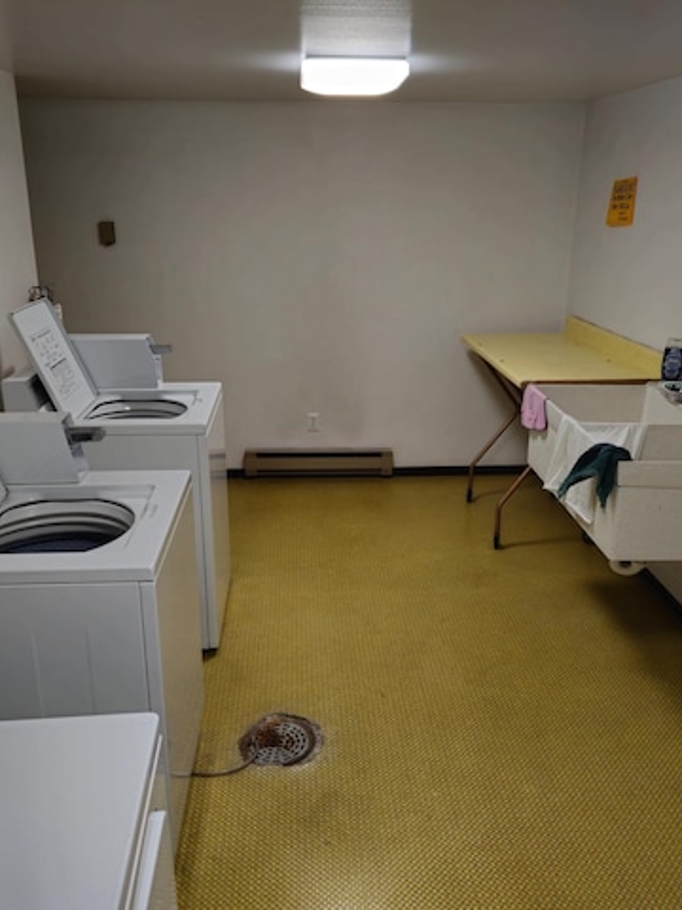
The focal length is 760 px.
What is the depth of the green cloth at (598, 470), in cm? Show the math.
Opposite edges: (557, 497), (630, 452)
Real size ≈ 25.7 cm
Size in pixels = √((630 − 557)² + (497 − 452)²) = 86 px
Depth = focal length × real size / size in pixels = 760 × 25.7 / 86 = 227.1 cm
